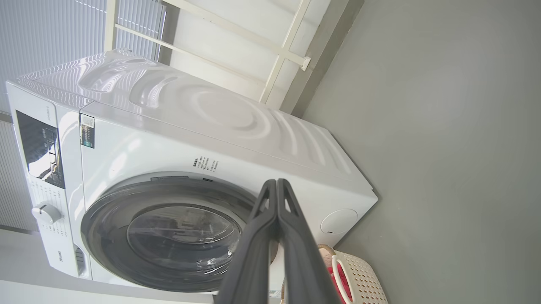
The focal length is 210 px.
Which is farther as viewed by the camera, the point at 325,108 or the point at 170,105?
the point at 325,108

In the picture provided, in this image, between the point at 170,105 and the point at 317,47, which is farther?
the point at 317,47

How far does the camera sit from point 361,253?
1.969ft

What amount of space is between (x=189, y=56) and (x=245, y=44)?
331 mm

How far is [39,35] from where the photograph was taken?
100.0cm

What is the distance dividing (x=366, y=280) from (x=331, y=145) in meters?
0.442

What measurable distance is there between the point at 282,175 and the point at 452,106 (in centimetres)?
42.7

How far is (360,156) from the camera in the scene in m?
0.713

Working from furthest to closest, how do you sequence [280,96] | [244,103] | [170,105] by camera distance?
[280,96]
[244,103]
[170,105]

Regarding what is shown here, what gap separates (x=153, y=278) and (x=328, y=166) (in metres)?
0.621

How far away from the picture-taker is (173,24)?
110.9 centimetres

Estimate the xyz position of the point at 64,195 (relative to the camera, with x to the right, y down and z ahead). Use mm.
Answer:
(-450, 59, 442)

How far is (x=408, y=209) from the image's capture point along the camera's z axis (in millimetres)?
505

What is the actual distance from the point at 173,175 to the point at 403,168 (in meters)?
0.569

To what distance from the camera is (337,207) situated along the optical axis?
0.556 m

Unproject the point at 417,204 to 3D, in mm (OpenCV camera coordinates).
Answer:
(352, 87, 484)

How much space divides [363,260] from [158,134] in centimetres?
55.9

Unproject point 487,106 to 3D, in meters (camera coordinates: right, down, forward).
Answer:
(0.442, -0.125, 0.396)

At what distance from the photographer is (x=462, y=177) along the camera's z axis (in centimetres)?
40.8

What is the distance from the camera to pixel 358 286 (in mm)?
445

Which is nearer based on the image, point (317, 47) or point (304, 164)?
point (304, 164)

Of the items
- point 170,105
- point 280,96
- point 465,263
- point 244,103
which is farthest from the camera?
point 280,96

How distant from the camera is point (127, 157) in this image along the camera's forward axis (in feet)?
1.340
